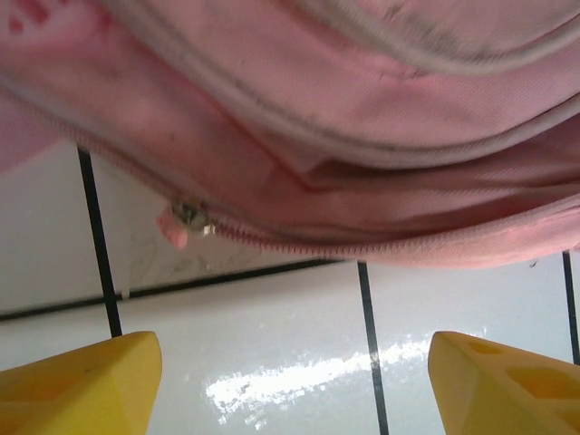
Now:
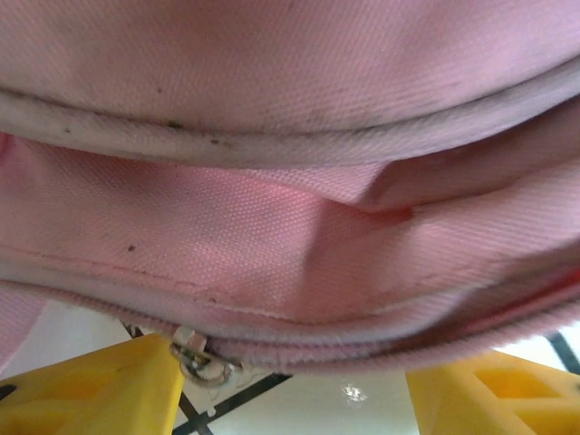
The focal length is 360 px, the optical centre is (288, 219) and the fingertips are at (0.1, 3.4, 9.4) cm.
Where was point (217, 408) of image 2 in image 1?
[133, 293]
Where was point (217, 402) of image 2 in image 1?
[134, 289]
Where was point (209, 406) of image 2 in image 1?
[127, 289]
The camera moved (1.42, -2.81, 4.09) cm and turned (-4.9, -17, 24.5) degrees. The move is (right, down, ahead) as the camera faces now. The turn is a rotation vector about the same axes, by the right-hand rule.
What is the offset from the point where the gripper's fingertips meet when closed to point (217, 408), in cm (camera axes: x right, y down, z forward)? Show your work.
In image 1: (133, 293)
Lens distortion: small
Without the rotation = (133, 293) rotated by (4.9, 17, -24.5) degrees = (281, 290)
Parallax in y = 290 - 408 = -118 px
Pixels from centre = 290 - 219 = 71 px
Depth = (focal length * move down - pixels from centre * move ahead) / parallax = (360 * (-2.81) - 71 * 4.09) / (-118) = (-1011.6 - 290.39) / (-118) = -1301.99 / (-118) = 11.0 cm
Right of the camera = (x - centre x) * depth / focal length = (217 - 288) * 11.0 / 360 = -2.2 cm
Down from the camera = (y - centre y) * depth / focal length = (408 - 219) * 11.0 / 360 = 5.8 cm
From the fingertips = (right, down, depth) - fingertips = (-2.2, 5.8, 11.0) - (0.1, 3.4, 9.4) = (-2.3, 2.4, 1.6) cm
Would the fingertips close on that exact spot? no
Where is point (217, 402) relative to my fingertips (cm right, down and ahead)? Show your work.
In image 1: (134, 289)
Lens distortion: small
Without the rotation = (134, 289) rotated by (4.9, 17, -24.5) degrees = (280, 286)
Parallax in y = 286 - 402 = -116 px
Pixels from centre = 286 - 219 = 67 px
Depth = (focal length * move down - pixels from centre * move ahead) / parallax = (360 * (-2.81) - 67 * 4.09) / (-116) = (-1011.6 - 274.03) / (-116) = -1285.63 / (-116) = 11.1 cm
Right of the camera = (x - centre x) * depth / focal length = (217 - 288) * 11.1 / 360 = -2.2 cm
Down from the camera = (y - centre y) * depth / focal length = (402 - 219) * 11.1 / 360 = 5.6 cm
From the fingertips = (right, down, depth) - fingertips = (-2.2, 5.6, 11.1) - (0.1, 3.4, 9.4) = (-2.3, 2.2, 1.7) cm
Would the fingertips close on that exact spot? no
